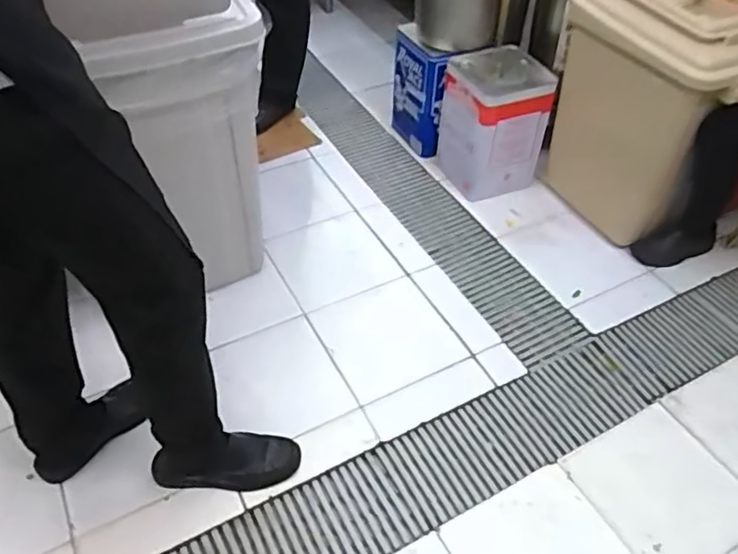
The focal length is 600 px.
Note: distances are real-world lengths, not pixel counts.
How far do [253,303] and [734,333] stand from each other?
117.2 centimetres

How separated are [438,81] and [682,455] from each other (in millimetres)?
1111

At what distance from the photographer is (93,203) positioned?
29.30 inches

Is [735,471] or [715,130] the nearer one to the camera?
[735,471]

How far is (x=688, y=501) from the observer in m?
1.18

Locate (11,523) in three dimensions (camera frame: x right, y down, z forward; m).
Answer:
(-0.685, 0.473, 1.171)

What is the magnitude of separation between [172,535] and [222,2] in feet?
3.36

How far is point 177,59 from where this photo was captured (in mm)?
1080

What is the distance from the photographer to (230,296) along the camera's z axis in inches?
60.79

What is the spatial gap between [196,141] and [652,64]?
3.221 ft

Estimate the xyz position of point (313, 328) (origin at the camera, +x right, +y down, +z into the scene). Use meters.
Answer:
(-0.141, 0.130, 1.530)

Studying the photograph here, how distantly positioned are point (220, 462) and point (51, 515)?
0.34m

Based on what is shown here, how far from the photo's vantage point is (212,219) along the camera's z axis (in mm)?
1439

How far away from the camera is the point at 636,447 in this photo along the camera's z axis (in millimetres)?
1258

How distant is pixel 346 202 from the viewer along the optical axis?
1.83 metres

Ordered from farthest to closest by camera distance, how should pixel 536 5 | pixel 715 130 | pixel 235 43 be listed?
pixel 536 5
pixel 715 130
pixel 235 43

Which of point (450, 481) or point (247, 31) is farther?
point (450, 481)

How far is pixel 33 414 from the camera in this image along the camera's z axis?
1.09 metres

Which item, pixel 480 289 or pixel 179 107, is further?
pixel 480 289

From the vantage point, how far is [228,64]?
1.11 metres

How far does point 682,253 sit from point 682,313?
19.6 cm

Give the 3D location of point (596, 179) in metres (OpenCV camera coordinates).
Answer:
(0.651, -0.279, 1.720)

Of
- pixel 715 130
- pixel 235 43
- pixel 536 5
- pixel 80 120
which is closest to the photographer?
pixel 80 120
